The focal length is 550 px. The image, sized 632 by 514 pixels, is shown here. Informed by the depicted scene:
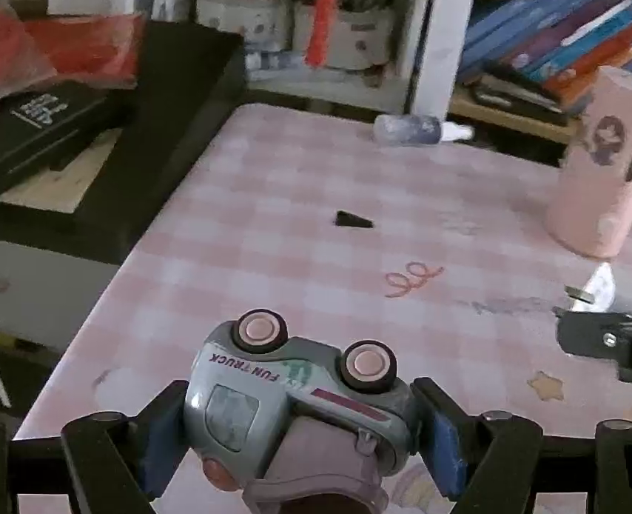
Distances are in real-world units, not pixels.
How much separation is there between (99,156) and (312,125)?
9.99 inches

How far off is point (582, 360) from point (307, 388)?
0.318m

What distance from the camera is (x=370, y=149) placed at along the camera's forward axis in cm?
58.4

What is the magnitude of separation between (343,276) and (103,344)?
17.7 cm

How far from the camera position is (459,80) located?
0.677m

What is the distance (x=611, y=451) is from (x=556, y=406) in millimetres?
278

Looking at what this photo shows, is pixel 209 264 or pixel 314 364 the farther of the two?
pixel 209 264

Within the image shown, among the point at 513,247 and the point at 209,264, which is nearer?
the point at 209,264

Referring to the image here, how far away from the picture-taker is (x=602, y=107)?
16.64 inches

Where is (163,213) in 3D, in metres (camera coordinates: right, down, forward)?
(-0.123, -0.035, 0.437)

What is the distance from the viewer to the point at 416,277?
0.416m

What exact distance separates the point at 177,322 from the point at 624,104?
15.45 inches

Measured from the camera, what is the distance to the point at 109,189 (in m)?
0.427

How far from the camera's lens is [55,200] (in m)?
0.409

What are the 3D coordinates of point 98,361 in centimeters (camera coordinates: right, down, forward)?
(-12.9, 6.2, 30.7)

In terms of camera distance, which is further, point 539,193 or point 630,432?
point 539,193

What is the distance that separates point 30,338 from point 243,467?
3.793 ft

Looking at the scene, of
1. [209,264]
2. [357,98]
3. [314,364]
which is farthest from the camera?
[357,98]

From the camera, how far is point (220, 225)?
433 millimetres

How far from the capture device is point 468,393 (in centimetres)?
32.9

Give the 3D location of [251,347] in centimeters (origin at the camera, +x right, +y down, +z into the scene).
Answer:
(-1.5, 2.1, 12.5)

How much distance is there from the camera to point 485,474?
0.079 metres

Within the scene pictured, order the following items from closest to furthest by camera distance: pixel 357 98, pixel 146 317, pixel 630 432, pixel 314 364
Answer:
pixel 630 432
pixel 314 364
pixel 146 317
pixel 357 98
